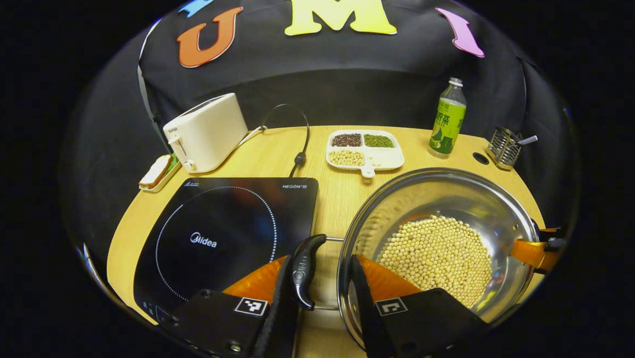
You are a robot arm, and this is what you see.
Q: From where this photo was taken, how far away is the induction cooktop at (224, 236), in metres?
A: ~0.178 m.
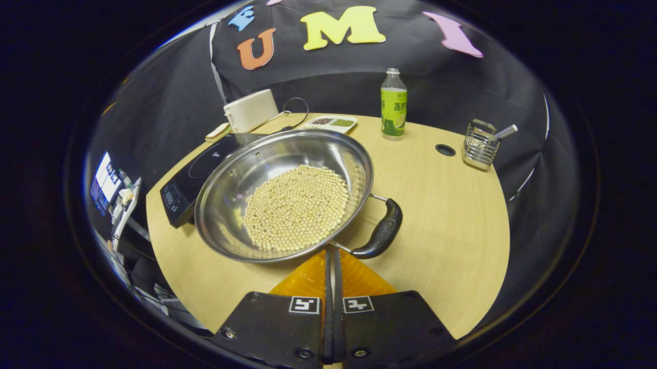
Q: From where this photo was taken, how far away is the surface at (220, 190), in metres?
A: ~0.246 m.
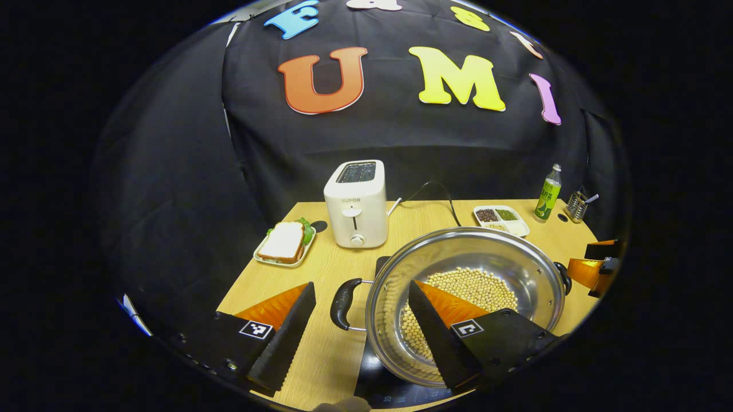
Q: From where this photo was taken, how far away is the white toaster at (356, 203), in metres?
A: ~0.343 m.
